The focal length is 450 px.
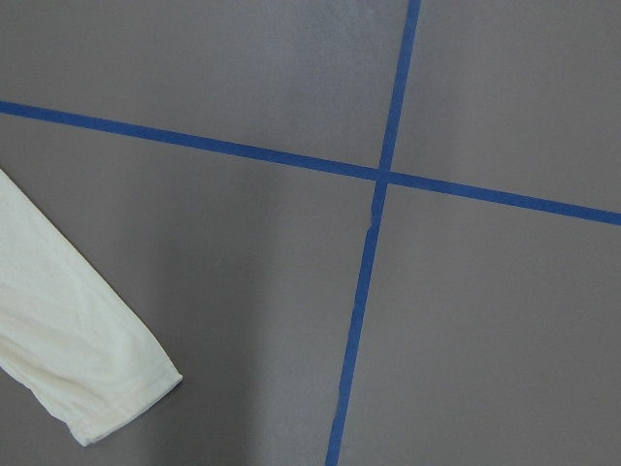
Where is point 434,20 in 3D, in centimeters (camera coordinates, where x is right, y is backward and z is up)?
(10.3, -37.9, 17.8)

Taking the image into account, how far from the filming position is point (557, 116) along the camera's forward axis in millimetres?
378

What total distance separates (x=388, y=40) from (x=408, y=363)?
0.889 feet

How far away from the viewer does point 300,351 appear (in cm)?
37.1

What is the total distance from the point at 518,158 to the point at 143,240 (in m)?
0.321

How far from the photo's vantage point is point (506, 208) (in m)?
0.376

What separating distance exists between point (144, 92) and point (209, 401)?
0.262 m

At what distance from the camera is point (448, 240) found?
1.229 feet

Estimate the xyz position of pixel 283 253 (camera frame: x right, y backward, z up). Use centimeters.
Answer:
(-2.3, -37.3, -1.9)

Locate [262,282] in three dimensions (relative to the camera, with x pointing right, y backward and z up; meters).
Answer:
(-0.041, -0.372, -0.043)

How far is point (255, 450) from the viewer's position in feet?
1.209

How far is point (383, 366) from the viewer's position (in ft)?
1.219

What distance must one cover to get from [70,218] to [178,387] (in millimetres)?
166

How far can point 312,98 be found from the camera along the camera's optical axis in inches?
14.80

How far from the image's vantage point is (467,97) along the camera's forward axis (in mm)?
377

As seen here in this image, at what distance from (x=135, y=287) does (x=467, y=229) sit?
0.918 ft

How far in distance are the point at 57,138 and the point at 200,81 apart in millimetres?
128

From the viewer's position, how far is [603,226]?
37.6 centimetres
